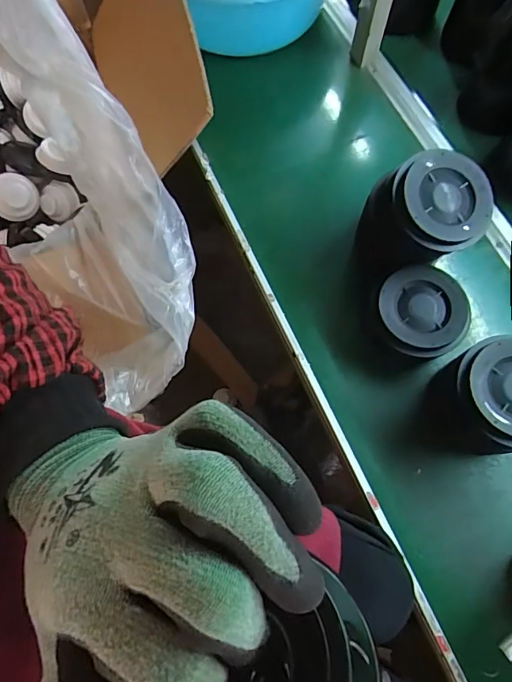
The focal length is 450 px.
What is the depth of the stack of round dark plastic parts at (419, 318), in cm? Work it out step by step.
Opposite edges: (368, 312), (471, 312)
Physical span ≈ 13.3 cm
Apparent span = 471 - 368 = 103 px
Depth = focal length * physical span / apparent span = 450 * 13.3 / 103 = 58.1 cm
